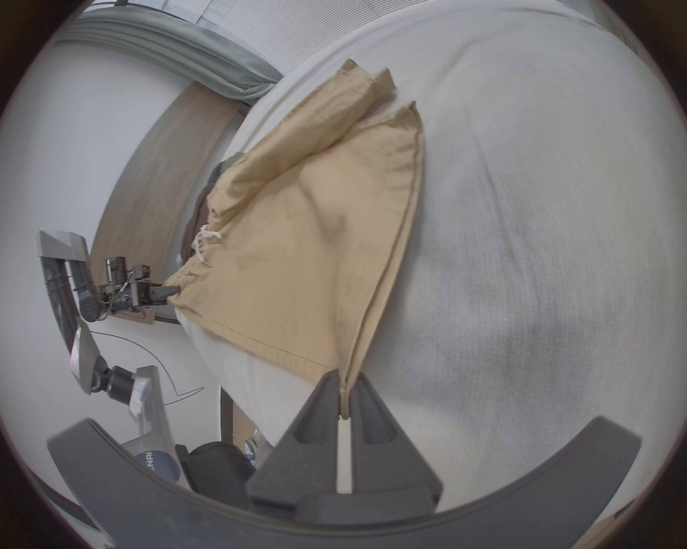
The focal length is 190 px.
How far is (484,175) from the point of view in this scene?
0.091 m

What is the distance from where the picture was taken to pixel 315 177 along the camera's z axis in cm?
17.8

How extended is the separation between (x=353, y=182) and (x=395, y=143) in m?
0.050

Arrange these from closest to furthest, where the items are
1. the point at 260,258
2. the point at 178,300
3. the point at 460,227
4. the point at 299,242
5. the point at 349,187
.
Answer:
1. the point at 460,227
2. the point at 349,187
3. the point at 299,242
4. the point at 260,258
5. the point at 178,300

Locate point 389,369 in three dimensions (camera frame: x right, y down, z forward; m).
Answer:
(0.028, 0.057, 0.104)

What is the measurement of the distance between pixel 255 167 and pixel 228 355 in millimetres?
282

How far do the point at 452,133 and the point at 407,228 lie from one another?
3.64 inches

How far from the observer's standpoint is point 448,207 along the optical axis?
103mm

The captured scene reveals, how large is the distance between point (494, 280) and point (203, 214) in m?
0.631

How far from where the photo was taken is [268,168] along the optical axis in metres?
0.237

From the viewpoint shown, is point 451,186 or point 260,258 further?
point 260,258

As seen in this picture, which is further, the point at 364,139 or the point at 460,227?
the point at 364,139

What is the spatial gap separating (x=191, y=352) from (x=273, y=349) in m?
1.111

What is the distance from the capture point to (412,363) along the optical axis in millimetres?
96

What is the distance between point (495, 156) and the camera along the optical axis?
0.087 metres

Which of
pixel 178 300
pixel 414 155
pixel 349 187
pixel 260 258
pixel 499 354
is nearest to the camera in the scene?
pixel 499 354

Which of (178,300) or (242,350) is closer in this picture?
(242,350)

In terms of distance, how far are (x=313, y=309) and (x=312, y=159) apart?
0.594 ft

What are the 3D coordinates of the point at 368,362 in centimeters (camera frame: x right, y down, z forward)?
(1.7, 5.6, 11.2)

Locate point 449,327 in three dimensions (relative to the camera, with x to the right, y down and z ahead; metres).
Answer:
(0.057, 0.028, 0.089)

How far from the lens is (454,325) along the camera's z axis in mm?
88

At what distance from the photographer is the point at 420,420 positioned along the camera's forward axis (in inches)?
3.31

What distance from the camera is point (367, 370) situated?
0.366 ft
